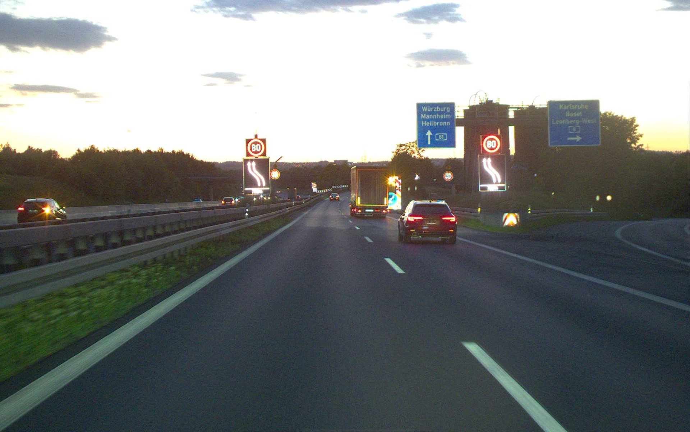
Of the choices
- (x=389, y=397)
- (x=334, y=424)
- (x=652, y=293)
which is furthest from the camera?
(x=652, y=293)

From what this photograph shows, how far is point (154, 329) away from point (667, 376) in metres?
5.99

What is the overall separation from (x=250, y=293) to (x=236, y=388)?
30.7 ft

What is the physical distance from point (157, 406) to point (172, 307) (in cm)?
785

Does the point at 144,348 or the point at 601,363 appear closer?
the point at 601,363

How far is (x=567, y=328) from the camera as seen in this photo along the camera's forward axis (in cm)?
1459

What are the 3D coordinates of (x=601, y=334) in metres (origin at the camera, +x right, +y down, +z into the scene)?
(2.87, 1.36, 13.68)

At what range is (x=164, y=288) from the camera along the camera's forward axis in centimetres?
1968

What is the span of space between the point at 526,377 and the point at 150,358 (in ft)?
11.6

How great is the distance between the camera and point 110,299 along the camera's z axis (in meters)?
15.9

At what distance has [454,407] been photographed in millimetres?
8980

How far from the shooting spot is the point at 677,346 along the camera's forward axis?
12.7 meters

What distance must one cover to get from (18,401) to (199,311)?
7.07 metres

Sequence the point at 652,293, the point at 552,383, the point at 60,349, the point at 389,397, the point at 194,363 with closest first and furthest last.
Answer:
the point at 389,397
the point at 552,383
the point at 194,363
the point at 60,349
the point at 652,293

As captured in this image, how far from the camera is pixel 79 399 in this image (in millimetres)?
9170

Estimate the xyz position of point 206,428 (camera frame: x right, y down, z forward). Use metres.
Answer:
(-0.89, 1.40, 8.04)

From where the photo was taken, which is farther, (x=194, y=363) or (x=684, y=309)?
(x=684, y=309)

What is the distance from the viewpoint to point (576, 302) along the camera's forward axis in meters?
18.2

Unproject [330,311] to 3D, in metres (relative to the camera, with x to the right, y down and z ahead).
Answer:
(-0.17, 1.31, 16.24)

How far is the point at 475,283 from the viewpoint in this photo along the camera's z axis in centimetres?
2166

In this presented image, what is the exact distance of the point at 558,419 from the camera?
8439 millimetres

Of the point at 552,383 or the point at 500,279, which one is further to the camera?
the point at 500,279

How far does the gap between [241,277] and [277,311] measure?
6.92 metres
